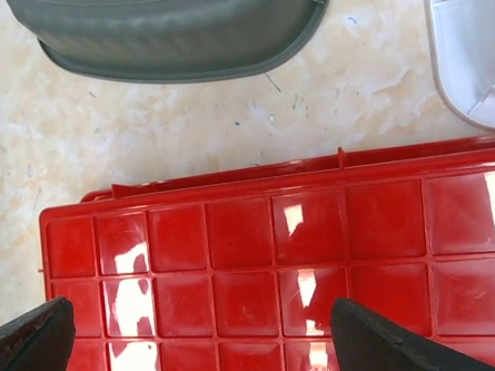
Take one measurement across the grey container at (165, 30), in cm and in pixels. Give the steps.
Real span ≈ 21.0 cm
Edge pixels: (29, 30), (315, 30)
Apparent span = 315 - 29 = 286 px
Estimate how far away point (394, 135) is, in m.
0.288
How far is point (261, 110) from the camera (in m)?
0.317
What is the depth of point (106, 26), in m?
0.294
